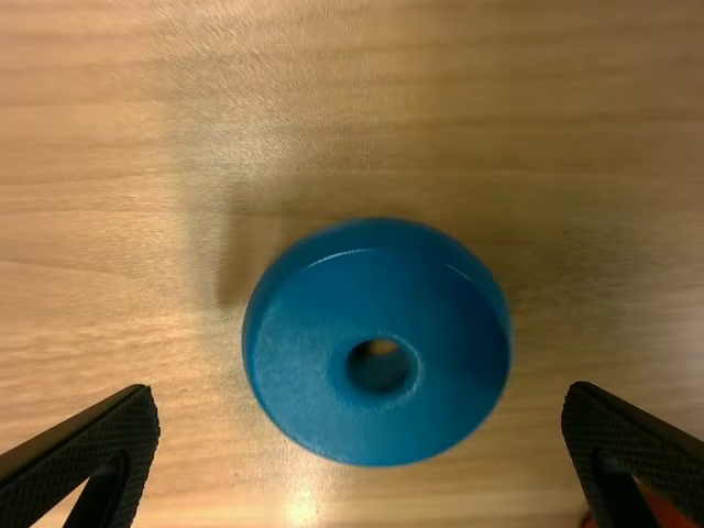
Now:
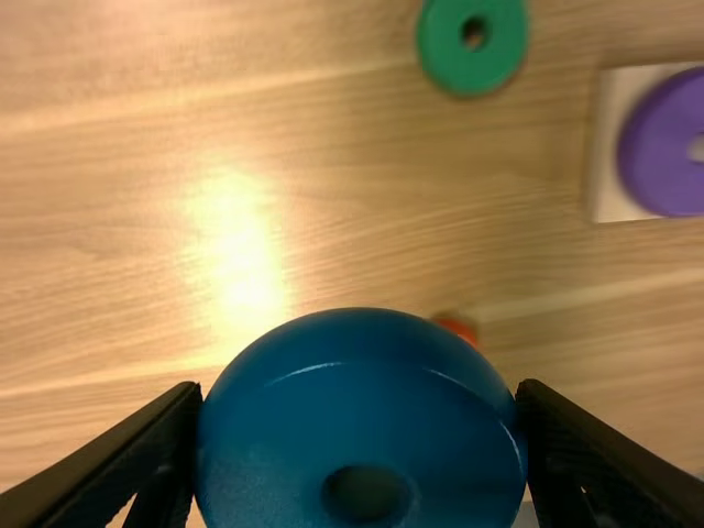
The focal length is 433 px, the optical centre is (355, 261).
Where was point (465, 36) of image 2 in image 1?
out of view
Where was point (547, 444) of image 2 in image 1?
on the gripper
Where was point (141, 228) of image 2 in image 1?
[50, 267]
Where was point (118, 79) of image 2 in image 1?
out of view
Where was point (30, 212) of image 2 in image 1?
out of view
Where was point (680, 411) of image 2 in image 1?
out of view
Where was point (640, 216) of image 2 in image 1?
out of view
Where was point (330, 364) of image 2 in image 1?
moved
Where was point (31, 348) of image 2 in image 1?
out of view
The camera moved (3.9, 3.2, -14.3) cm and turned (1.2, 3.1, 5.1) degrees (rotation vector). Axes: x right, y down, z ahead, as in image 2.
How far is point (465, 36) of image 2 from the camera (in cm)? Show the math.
Match in image 1: out of view, so can't triangulate
Depth ≈ 22.2 cm
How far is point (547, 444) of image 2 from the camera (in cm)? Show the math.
Match in image 1: it moves with the camera, so can't triangulate
Depth ≈ 6.7 cm
